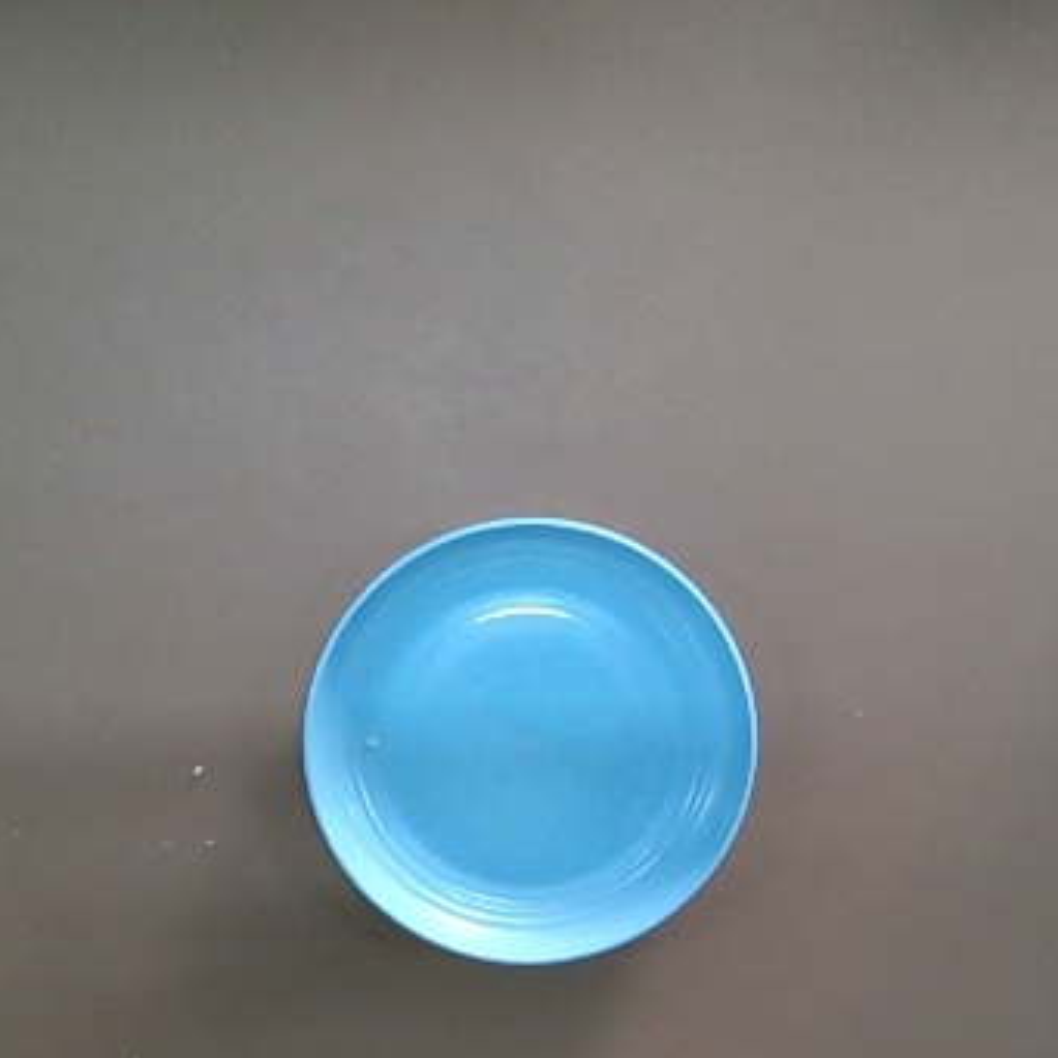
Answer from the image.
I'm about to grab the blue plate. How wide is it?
About 20.0 centimetres, judging by the image.

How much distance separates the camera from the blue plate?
It's 54.4 centimetres away.

